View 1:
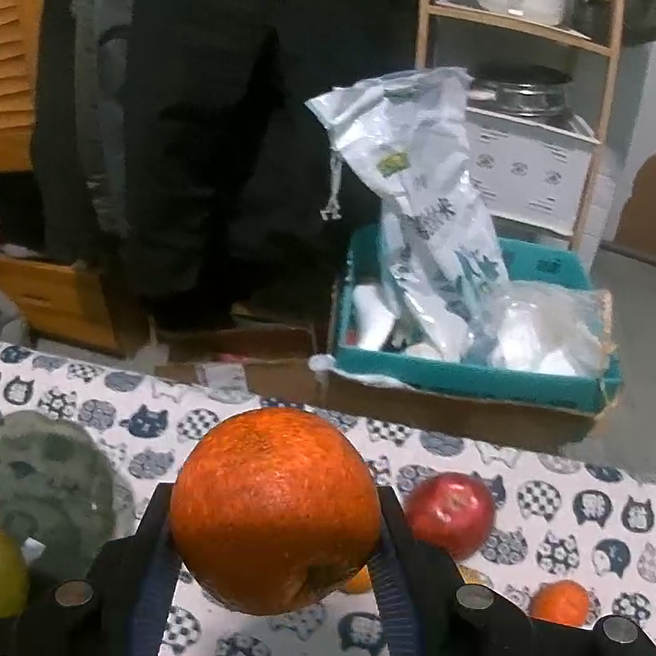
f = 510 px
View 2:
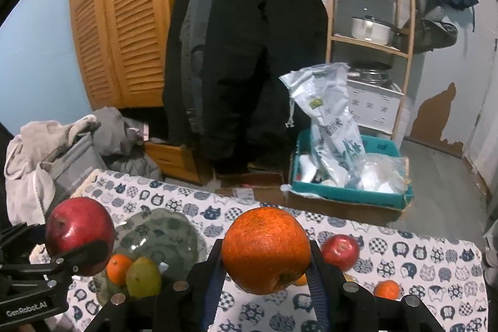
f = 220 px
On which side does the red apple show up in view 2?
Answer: Right.
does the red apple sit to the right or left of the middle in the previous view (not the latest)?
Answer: Right.
